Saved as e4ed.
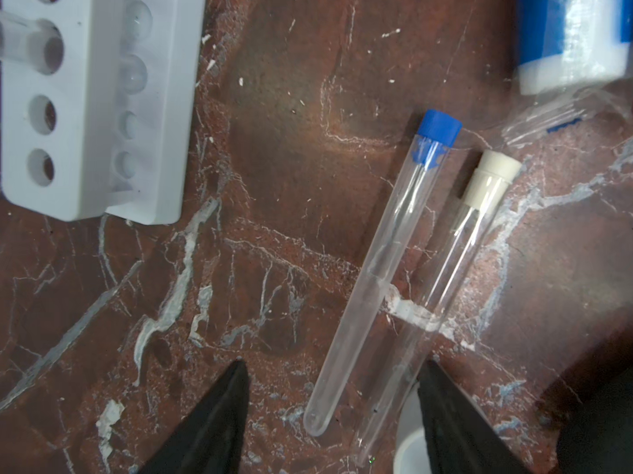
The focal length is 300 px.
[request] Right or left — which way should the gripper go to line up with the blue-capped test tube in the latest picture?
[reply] right
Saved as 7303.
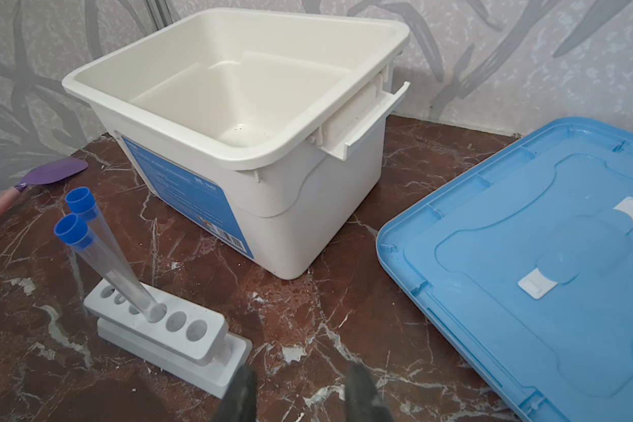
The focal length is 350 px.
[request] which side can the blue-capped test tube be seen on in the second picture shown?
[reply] left
